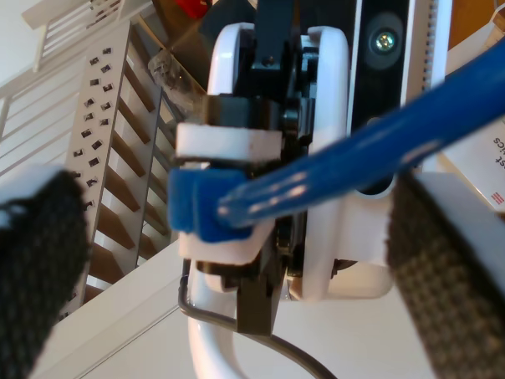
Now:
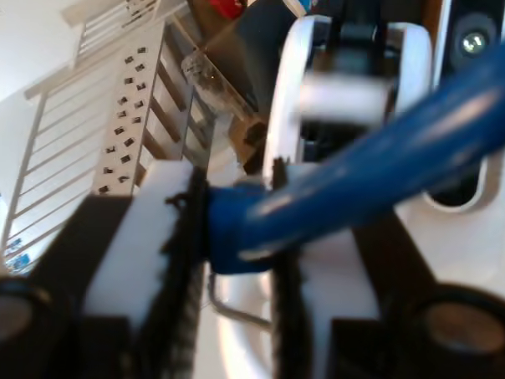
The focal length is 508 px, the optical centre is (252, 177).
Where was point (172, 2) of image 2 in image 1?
[137, 1]
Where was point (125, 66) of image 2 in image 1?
[91, 67]
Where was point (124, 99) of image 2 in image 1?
[91, 101]
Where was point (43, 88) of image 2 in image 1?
[7, 92]
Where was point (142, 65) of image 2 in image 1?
[108, 66]
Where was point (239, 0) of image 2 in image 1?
out of view
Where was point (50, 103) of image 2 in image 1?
[14, 107]
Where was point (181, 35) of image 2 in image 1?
[147, 35]
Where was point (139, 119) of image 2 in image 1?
[106, 121]
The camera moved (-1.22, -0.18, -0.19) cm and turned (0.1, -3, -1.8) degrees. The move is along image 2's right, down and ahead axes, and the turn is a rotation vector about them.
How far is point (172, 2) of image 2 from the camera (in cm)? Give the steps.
Same point in image 1: (137, 1)
Lens distortion: small
With the camera's turn undone = (137, 1) rotated by (-0.1, 3, 1.8) degrees = (170, 1)
Shift in x = 170 - 172 = -2 px, too small to triangulate
Depth ≈ 418.8 cm
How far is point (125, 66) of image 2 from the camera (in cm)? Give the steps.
Same point in image 1: (91, 67)
Lens distortion: small
With the camera's turn undone = (91, 67) rotated by (-0.1, 3, 1.8) degrees = (123, 65)
Shift in x = 123 - 125 = -2 px, too small to triangulate
Depth ≈ 430.7 cm
